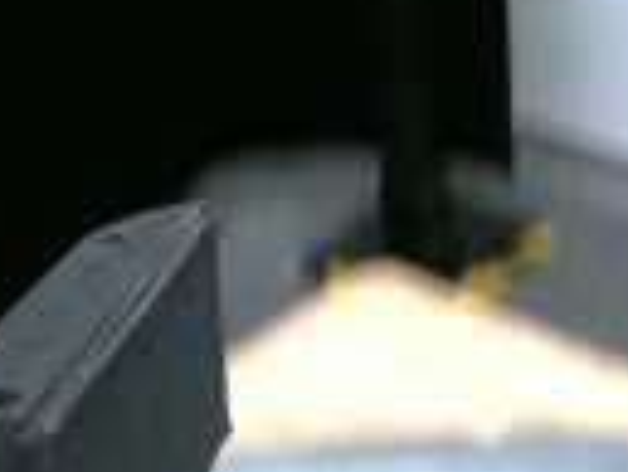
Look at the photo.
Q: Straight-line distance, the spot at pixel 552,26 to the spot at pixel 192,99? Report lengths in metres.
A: 0.642 metres.
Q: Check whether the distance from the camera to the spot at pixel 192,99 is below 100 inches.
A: Yep.
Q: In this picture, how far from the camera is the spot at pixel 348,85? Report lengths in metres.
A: 1.774 metres.
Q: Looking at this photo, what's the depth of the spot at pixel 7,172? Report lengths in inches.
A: 59.9 inches.
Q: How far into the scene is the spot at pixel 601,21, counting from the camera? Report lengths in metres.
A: 1.747 metres.
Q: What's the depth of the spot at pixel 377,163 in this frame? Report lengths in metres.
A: 1.830 metres.
